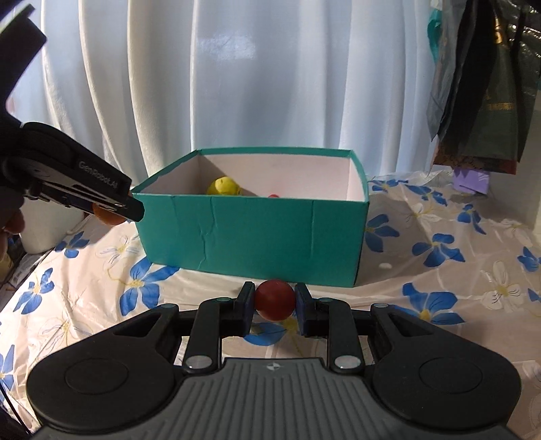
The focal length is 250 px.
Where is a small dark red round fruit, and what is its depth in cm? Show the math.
Position in the image: (274, 300)
Opposite edges: (275, 279), (275, 321)
Apparent span = 321 - 279 = 42 px
Physical span ≈ 2.1 cm
Depth = focal length · physical span / apparent span = 250 · 2.1 / 42 = 12.5 cm
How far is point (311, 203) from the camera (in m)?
0.235
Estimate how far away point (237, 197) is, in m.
0.245
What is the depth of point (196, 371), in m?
0.053
